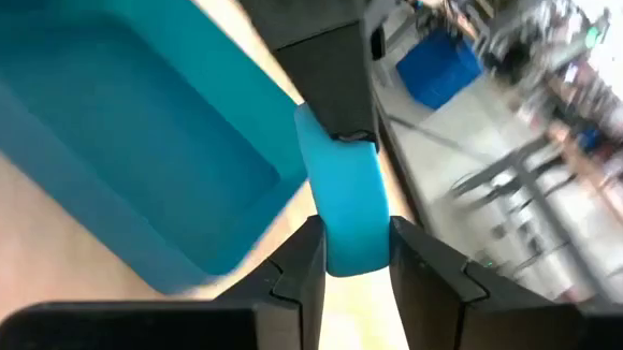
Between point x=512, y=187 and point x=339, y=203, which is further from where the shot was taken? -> It's point x=512, y=187.
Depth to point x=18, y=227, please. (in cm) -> I'd estimate 20.4 centimetres.
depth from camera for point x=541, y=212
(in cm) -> Point x=541, y=212 sits about 223.8 centimetres away.
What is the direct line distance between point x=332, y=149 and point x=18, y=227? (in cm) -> Around 20.5 centimetres, point to point.
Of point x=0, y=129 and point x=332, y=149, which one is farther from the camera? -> It's point x=0, y=129.
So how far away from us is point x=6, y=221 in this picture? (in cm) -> Looks like 20.2 centimetres.
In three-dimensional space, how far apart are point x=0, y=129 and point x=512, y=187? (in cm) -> Looks like 308.5 centimetres.
